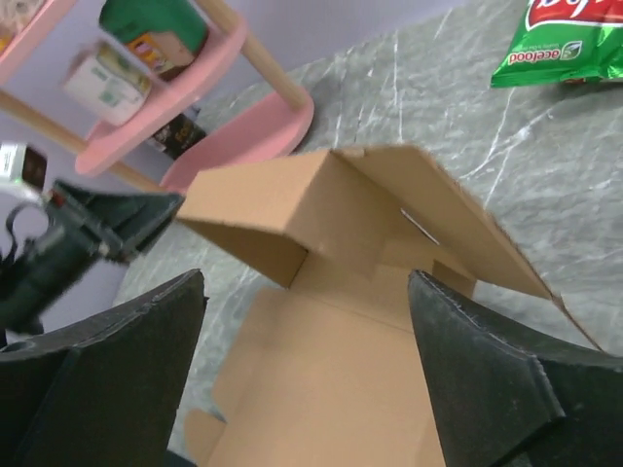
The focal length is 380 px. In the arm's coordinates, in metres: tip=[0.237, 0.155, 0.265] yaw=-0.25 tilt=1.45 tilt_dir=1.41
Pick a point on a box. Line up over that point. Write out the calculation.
Box: at (321, 384)
Going straight down, the gripper lands at: (484, 382)
Gap right in the picture ≈ -0.172 m
Gap up in the picture ≈ 0.013 m
Picture right, in the arm's axes = (cos(yaw), sin(yaw)) = (cos(-0.25), sin(-0.25)) = (0.969, -0.247)
Picture up, in the arm's axes = (-sin(yaw), cos(yaw)) = (0.247, 0.969)
Move = gap right × picture right + gap up × picture up = -0.172 × (0.969, -0.247) + 0.013 × (0.247, 0.969) = (-0.163, 0.055) m
Target = tip + move = (0.237, 0.155) + (-0.163, 0.055) = (0.074, 0.210) m
Distance to move = √((-0.163)² + 0.055²) = 0.172 m
Lined up before moving (within 0.02 m)? 0.172 ≥ 0.02, so no
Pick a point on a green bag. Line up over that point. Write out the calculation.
Green bag: at (568, 41)
Going straight down, the gripper lands at: (484, 382)
Gap right in the picture ≈ 0.150 m
Gap up in the picture ≈ 0.272 m
Picture right, in the arm's axes = (cos(yaw), sin(yaw)) = (cos(-0.25), sin(-0.25)) = (0.969, -0.247)
Picture up, in the arm's axes = (-sin(yaw), cos(yaw)) = (0.247, 0.969)
Move = gap right × picture right + gap up × picture up = 0.150 × (0.969, -0.247) + 0.272 × (0.247, 0.969) = (0.213, 0.227) m
Target = tip + move = (0.237, 0.155) + (0.213, 0.227) = (0.450, 0.382) m
Distance to move = √(0.213² + 0.227²) = 0.311 m
Lined up before moving (within 0.02 m)? 0.311 ≥ 0.02, so no
